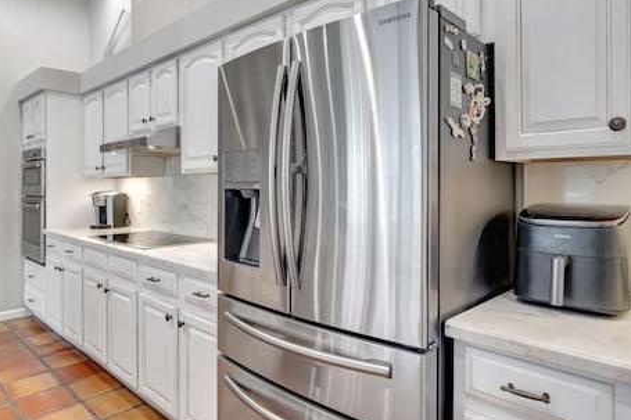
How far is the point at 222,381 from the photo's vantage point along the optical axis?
1.73m

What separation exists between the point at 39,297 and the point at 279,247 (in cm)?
333

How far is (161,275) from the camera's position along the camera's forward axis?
2213 mm

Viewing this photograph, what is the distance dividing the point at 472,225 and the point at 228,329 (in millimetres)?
999

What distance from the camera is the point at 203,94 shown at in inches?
99.5

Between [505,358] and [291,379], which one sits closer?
[505,358]

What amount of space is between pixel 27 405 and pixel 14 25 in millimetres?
3518

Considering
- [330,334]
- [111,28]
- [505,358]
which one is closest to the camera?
[505,358]

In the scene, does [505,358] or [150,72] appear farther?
[150,72]

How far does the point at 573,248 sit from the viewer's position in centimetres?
125

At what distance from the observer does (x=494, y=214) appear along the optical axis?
1480 mm

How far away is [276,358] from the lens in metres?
1.48

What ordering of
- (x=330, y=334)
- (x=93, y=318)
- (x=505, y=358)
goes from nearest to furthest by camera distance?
(x=505, y=358), (x=330, y=334), (x=93, y=318)

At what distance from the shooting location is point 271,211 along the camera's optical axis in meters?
1.44

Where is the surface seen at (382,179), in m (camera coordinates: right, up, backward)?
(0.18, 0.09, -1.20)

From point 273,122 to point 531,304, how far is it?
1.00 meters

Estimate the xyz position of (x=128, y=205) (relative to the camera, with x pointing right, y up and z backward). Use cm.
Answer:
(-172, 4, -391)

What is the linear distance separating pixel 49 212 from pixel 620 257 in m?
4.01

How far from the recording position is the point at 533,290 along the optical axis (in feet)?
4.32

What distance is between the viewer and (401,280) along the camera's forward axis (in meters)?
1.17

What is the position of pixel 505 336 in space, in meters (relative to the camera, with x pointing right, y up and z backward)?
(0.47, -0.31, -1.08)

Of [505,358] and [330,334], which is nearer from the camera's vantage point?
[505,358]

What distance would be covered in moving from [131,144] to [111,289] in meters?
0.99
